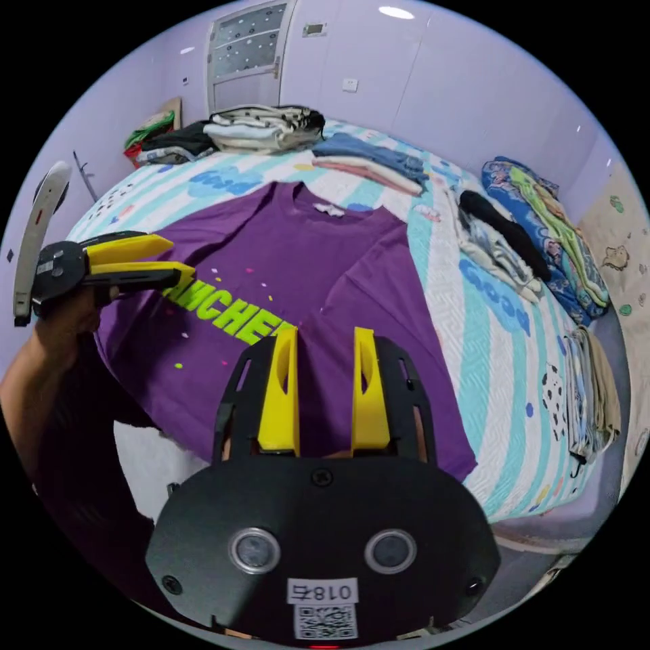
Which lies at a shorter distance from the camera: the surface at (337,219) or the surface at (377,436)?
the surface at (377,436)
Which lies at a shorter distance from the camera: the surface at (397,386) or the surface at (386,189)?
the surface at (397,386)
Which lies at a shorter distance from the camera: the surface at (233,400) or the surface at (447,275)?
the surface at (233,400)
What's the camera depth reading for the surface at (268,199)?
0.284m
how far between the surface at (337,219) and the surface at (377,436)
0.314m
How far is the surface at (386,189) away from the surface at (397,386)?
0.499m
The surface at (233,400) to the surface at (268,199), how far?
0.345m
